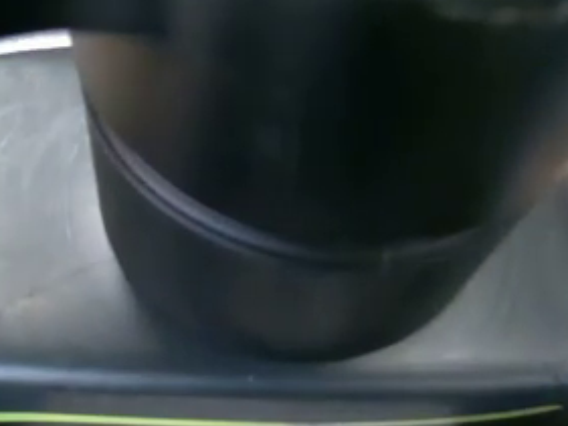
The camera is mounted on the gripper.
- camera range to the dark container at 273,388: 61 mm
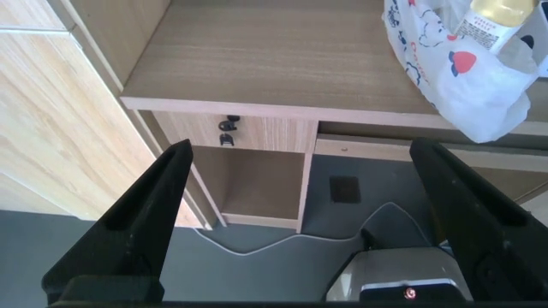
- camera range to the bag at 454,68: 322 mm
